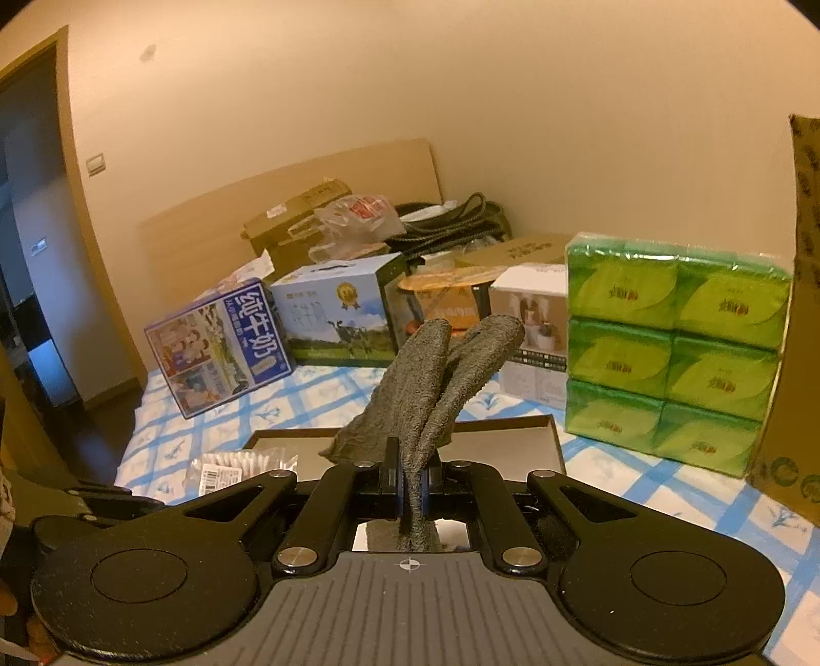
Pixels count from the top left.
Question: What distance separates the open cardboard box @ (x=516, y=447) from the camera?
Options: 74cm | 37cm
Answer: 37cm

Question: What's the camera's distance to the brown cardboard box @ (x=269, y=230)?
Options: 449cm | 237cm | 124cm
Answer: 124cm

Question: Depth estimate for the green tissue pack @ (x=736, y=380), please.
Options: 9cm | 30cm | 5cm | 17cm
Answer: 30cm

